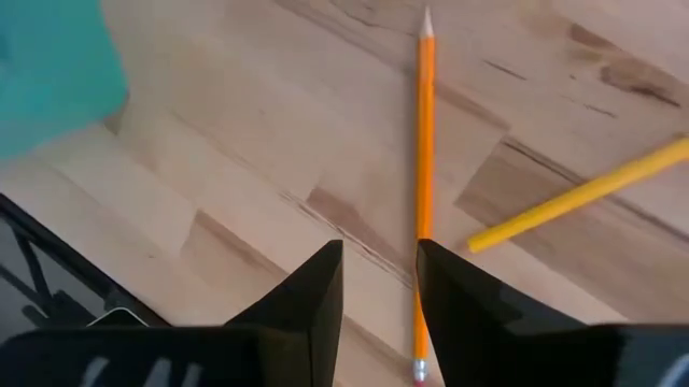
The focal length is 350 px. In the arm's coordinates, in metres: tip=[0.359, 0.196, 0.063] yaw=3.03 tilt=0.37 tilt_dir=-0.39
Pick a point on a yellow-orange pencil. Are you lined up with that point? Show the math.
Yellow-orange pencil: pixel (581, 196)
Where the gripper would land: (421, 198)
Error right in the picture ≈ 0.068 m
Error up in the picture ≈ 0.007 m
Picture right, in the arm's axes = (cos(yaw), sin(yaw)) = (cos(3.03), sin(3.03)) = (-0.994, 0.111)
Picture up, in the arm's axes = (-sin(yaw), cos(yaw)) = (-0.111, -0.994)
Move = error right × picture right + error up × picture up = 0.068 × (-0.994, 0.111) + 0.007 × (-0.111, -0.994) = (-0.068, 0.001) m
New position = tip + move = (0.359, 0.196) + (-0.068, 0.001) = (0.291, 0.197) m
Length of the move = √((-0.068)² + 0.001²) = 0.068 m
Lined up (within 0.02 m)? 0.068 ≥ 0.02, so no
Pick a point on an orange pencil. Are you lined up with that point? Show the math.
Orange pencil: pixel (425, 161)
Where the gripper would land: (421, 198)
Error right in the picture ≈ 0.001 m
Error up in the picture ≈ 0.018 m
Picture right, in the arm's axes = (cos(yaw), sin(yaw)) = (cos(3.03), sin(3.03)) = (-0.994, 0.111)
Picture up, in the arm's axes = (-sin(yaw), cos(yaw)) = (-0.111, -0.994)
Move = error right × picture right + error up × picture up = 0.001 × (-0.994, 0.111) + 0.018 × (-0.111, -0.994) = (-0.003, -0.018) m
New position = tip + move = (0.359, 0.196) + (-0.003, -0.018) = (0.356, 0.178) m
Length of the move = √((-0.003)² + (-0.018)²) = 0.018 m
Lined up (within 0.02 m)? 0.018 < 0.02, so yes
